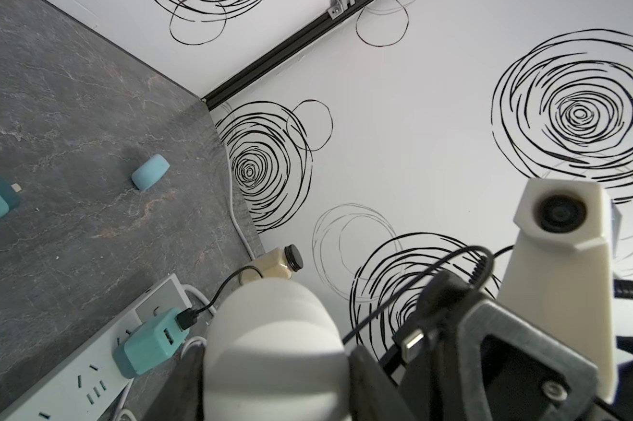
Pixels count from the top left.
> What is the distance between the headset at 275,355 and the teal charger at 148,347, measured point to point?
a: 451 millimetres b: 216 millimetres
b
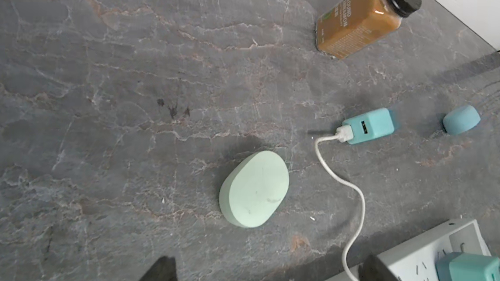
> What is the distance between the small teal cube charger at 367,125 and the pale mint-green oval earbud case at 253,190, measured point to point?
a: 144 millimetres b: 72 millimetres
a
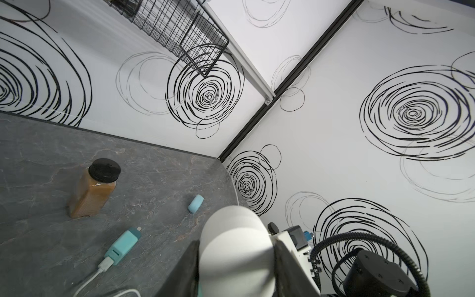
> What is the distance between the white earbud case at 234,232 and the brown spice jar at 92,189, measured point to point?
a: 1714 millimetres b: 304 millimetres c: 541 millimetres d: 962 millimetres
b
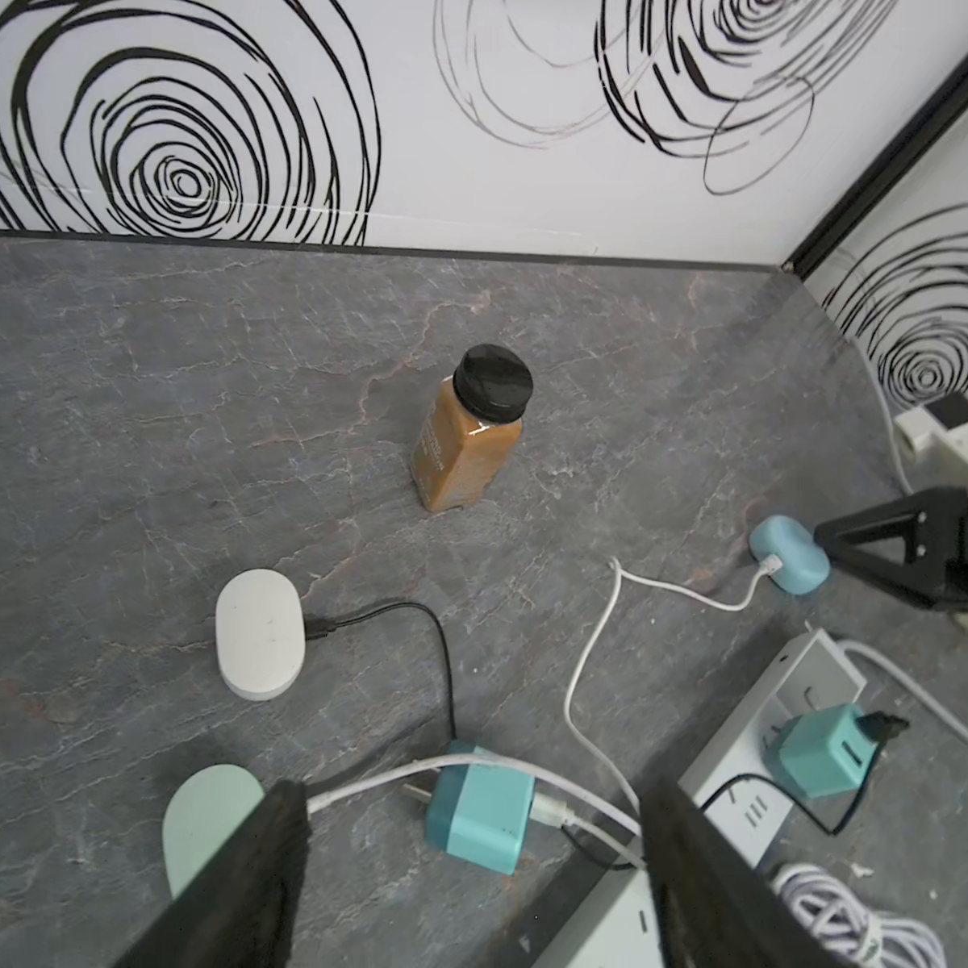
> What is the distance between the teal charger at 481,826 and the brown bottle at 469,444, measured point to point?
a: 176 millimetres b: 87 millimetres
a
